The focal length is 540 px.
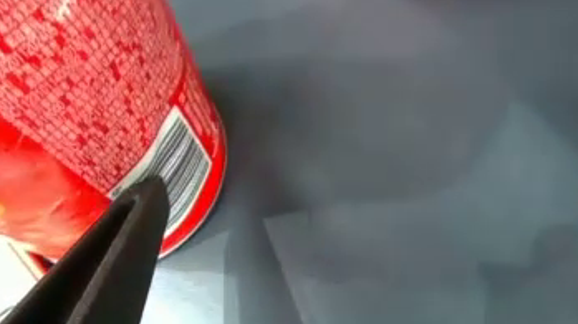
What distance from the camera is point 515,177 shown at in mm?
157

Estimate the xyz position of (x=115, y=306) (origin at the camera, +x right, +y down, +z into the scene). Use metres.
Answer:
(-0.029, 0.025, 0.092)

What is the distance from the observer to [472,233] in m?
0.152

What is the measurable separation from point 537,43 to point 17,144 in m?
0.151

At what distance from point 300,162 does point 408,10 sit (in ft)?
0.208

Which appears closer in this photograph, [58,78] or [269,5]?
[58,78]

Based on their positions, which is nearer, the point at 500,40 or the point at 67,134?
the point at 67,134

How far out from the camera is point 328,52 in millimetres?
178

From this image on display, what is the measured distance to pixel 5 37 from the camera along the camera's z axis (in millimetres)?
80

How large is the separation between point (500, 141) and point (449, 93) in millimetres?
22

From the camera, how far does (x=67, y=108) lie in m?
0.095

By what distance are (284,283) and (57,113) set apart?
0.268 ft

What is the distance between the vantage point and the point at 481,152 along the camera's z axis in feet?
0.526

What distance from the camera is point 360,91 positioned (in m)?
0.172

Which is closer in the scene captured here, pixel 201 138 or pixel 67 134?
pixel 67 134

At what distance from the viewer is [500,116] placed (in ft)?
0.538

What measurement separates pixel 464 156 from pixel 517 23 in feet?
0.165

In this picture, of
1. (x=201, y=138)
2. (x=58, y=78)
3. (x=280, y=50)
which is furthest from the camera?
(x=280, y=50)

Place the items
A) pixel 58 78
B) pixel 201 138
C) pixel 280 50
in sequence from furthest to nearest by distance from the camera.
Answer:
pixel 280 50, pixel 201 138, pixel 58 78

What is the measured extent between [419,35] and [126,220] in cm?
11.5

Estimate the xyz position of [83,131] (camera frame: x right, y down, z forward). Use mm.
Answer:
(-36, -5, 100)

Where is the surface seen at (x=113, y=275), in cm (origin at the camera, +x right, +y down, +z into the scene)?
(-2.9, 1.9, 9.2)

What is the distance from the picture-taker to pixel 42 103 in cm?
9.0
